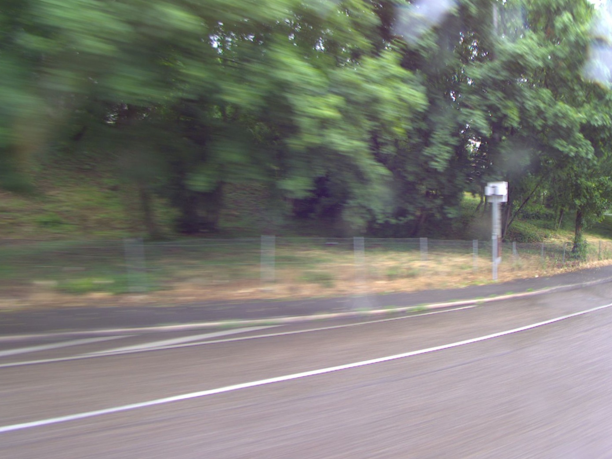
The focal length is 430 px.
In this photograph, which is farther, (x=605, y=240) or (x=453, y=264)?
(x=605, y=240)

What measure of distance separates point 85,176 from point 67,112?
1139 centimetres

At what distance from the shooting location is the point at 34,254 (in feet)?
36.9

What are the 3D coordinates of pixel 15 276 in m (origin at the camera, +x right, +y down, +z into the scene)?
(-5.39, 0.86, 8.77)

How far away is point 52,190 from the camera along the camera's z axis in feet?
61.0

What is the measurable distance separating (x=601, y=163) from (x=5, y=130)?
20.4m

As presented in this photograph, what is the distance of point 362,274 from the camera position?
35.9 ft

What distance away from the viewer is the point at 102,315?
8141 mm

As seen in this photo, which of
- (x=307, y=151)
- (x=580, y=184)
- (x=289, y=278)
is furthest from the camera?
(x=580, y=184)

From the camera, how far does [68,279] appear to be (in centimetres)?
909

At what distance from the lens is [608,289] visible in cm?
1249

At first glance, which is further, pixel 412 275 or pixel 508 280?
pixel 508 280

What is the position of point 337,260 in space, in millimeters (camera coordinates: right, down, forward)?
(899, 841, 11910)

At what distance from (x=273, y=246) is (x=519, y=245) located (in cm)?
1250

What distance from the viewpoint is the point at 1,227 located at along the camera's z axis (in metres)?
14.3

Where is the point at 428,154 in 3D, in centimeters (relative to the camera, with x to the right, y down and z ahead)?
(405, -237, 1400)

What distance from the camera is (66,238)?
13.3 metres

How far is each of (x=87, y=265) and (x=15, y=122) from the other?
420cm

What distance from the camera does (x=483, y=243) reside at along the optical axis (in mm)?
18728

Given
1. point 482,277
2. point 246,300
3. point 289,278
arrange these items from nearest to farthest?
point 246,300, point 289,278, point 482,277

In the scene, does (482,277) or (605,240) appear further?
(605,240)

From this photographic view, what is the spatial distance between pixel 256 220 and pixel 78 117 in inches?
393

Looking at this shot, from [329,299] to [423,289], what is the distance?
2.96 metres
